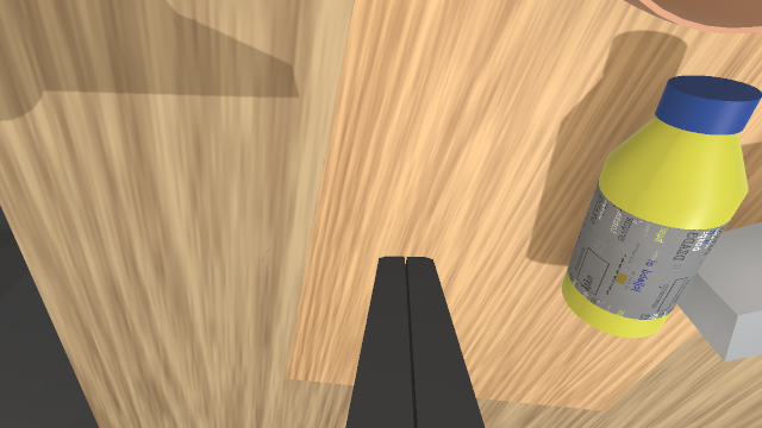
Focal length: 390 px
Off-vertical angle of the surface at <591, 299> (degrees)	30
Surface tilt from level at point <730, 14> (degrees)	85
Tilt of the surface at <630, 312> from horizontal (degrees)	21
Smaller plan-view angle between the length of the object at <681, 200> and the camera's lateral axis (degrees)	88
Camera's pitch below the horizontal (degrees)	53
